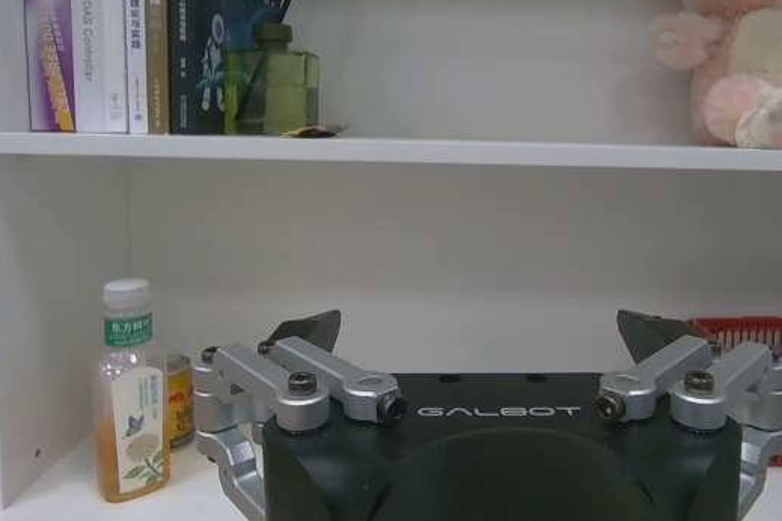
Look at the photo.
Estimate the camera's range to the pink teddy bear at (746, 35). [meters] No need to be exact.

about 0.64 m

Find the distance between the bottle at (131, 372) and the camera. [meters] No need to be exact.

about 0.55 m

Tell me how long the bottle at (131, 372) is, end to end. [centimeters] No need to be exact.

about 21 cm

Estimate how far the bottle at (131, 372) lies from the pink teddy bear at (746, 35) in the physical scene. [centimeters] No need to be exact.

about 71 cm

